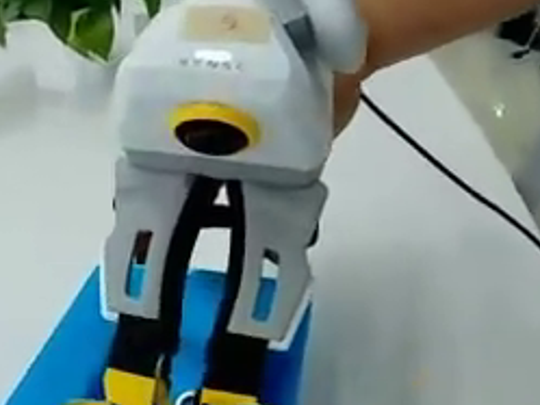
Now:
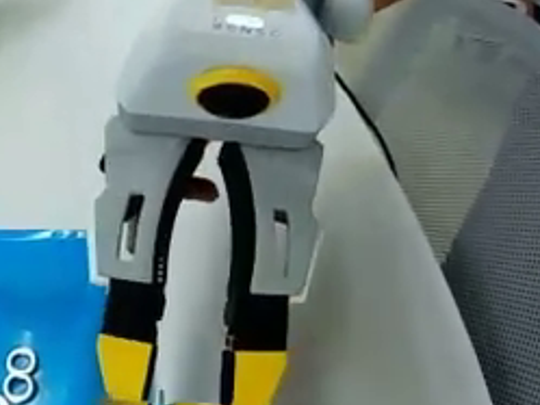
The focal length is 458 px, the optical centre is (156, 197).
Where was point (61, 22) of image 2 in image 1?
hidden
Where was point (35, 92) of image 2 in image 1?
hidden
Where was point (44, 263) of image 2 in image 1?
hidden
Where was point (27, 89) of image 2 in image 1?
hidden
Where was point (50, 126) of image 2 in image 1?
hidden
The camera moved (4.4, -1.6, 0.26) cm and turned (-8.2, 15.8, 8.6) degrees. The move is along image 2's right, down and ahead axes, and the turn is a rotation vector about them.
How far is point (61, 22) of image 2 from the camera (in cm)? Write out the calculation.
Match in image 1: hidden, so can't triangulate
Estimated depth ≈ 65.9 cm
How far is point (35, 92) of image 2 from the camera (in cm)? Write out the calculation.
Match in image 1: hidden, so can't triangulate
Estimated depth ≈ 48.8 cm
